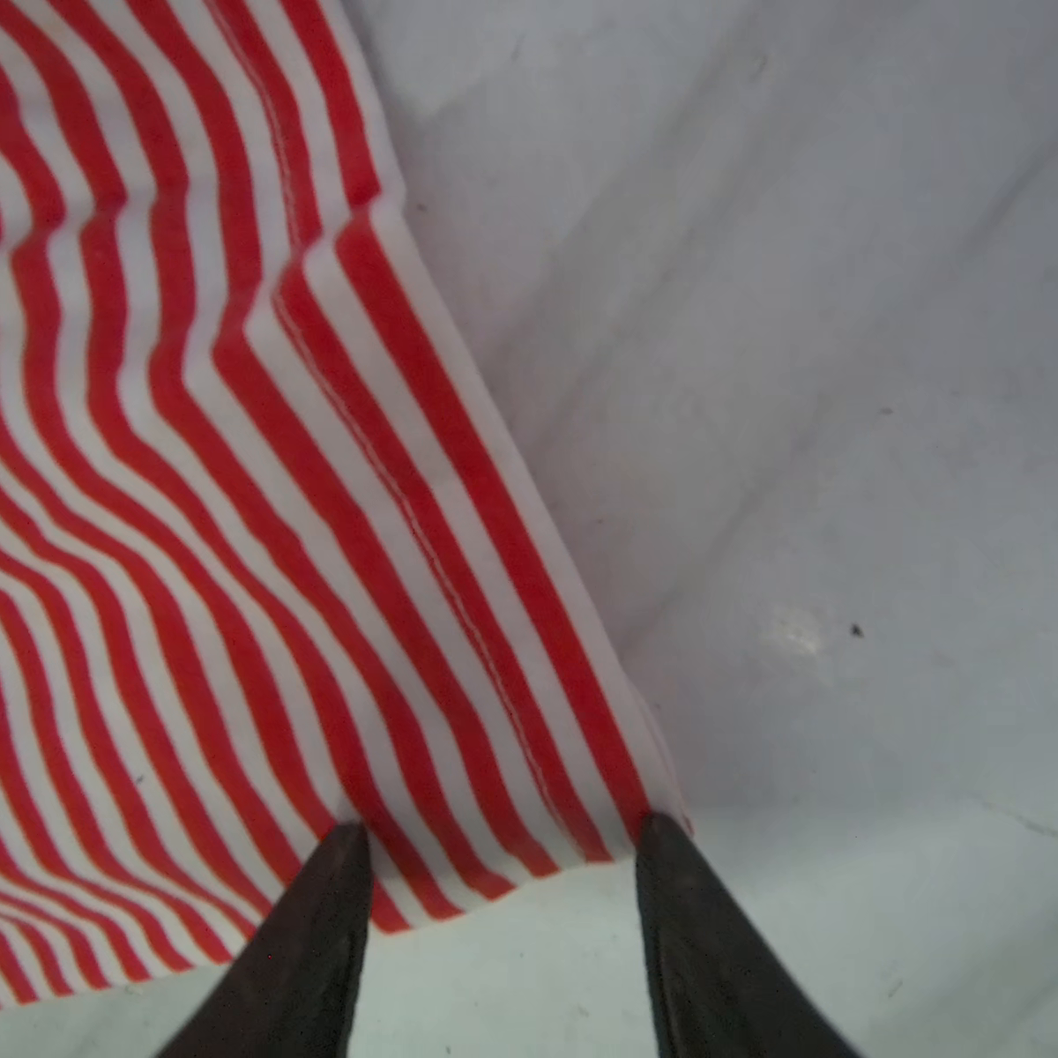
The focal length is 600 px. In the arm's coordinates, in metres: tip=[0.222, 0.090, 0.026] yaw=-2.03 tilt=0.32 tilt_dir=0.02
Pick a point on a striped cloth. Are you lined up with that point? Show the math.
Striped cloth: at (122, 589)
Where the gripper would land: (497, 821)
Offset right in the picture ≈ -0.063 m
Offset up in the picture ≈ 0.037 m
Picture right, in the arm's axes = (cos(yaw), sin(yaw)) = (cos(-2.03), sin(-2.03)) = (-0.443, -0.896)
Picture up, in the arm's axes = (-sin(yaw), cos(yaw)) = (0.896, -0.443)
Move = offset right × picture right + offset up × picture up = -0.063 × (-0.443, -0.896) + 0.037 × (0.896, -0.443) = (0.061, 0.040) m
Target = tip + move = (0.222, 0.090) + (0.061, 0.040) = (0.283, 0.130) m
Length of the move = √(0.061² + 0.040²) = 0.073 m
Lined up (within 0.02 m)? 0.073 ≥ 0.02, so no
